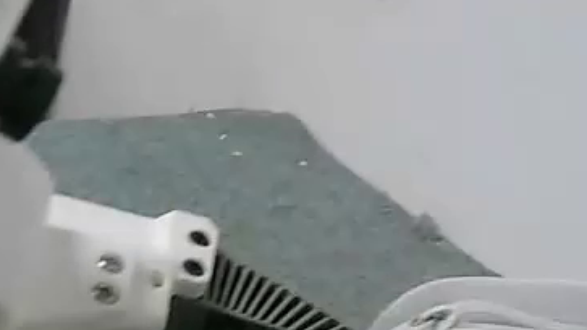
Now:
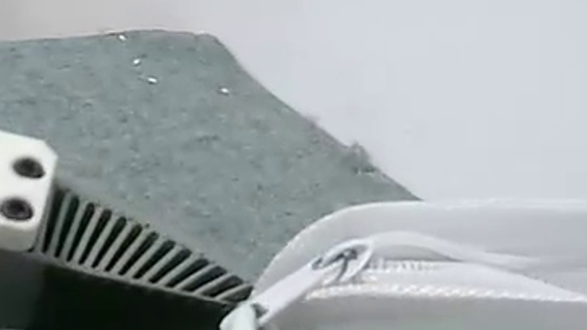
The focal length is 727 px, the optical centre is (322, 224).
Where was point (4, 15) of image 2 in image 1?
[97, 93]
